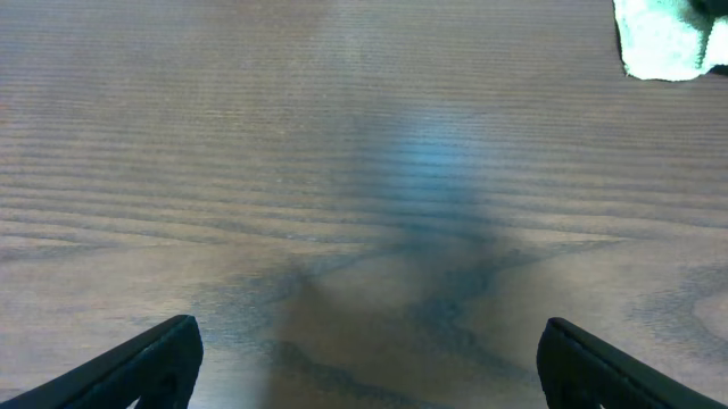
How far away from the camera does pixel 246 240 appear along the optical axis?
0.180 metres

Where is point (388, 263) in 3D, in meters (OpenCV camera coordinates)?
(0.010, 0.027, 0.176)

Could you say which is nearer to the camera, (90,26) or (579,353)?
(579,353)

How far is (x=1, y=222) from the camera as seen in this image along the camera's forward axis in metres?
0.181

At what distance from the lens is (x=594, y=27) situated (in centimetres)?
24.7

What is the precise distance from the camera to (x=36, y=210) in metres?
0.184

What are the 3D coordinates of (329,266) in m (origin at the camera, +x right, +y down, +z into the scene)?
(-0.018, 0.029, 0.175)

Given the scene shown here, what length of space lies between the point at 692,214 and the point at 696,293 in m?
0.043

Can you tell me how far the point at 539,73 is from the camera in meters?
0.229

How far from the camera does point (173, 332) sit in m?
0.084

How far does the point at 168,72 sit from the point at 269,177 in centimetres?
10.1

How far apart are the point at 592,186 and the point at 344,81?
0.152 meters

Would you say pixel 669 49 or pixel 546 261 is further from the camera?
pixel 669 49

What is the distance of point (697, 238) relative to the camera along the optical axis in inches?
7.27

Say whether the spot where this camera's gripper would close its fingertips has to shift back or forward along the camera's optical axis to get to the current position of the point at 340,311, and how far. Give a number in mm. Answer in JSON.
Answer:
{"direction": "forward", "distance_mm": 71}

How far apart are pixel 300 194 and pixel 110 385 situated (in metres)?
0.132

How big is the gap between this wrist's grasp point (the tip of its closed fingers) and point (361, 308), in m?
0.073

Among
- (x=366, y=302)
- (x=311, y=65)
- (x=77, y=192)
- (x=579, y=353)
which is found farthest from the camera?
(x=311, y=65)

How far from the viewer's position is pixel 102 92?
8.51 inches

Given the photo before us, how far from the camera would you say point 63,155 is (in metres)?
0.198

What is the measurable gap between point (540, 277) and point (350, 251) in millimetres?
91

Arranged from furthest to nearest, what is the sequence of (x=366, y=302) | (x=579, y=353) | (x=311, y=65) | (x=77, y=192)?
(x=311, y=65)
(x=77, y=192)
(x=366, y=302)
(x=579, y=353)

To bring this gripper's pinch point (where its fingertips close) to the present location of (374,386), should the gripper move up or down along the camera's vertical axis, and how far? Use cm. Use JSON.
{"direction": "down", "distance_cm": 4.2}

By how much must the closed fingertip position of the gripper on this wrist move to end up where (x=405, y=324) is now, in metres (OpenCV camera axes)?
(0.018, 0.019, 0.069)

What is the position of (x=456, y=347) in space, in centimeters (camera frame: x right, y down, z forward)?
(3.9, 6.2, 16.1)

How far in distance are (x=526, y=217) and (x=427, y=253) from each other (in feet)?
0.182
